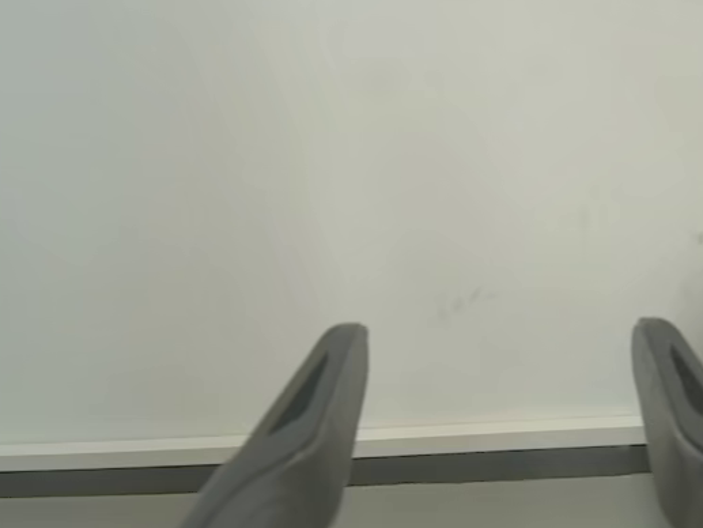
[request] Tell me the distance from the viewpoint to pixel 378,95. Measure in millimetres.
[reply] 467 mm
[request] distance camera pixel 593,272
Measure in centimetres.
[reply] 50.0 cm
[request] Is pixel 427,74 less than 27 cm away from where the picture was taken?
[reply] nope
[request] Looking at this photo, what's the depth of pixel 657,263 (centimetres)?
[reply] 48.2 cm
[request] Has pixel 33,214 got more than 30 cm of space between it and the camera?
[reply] yep
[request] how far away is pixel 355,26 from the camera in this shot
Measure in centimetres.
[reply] 44.7 cm
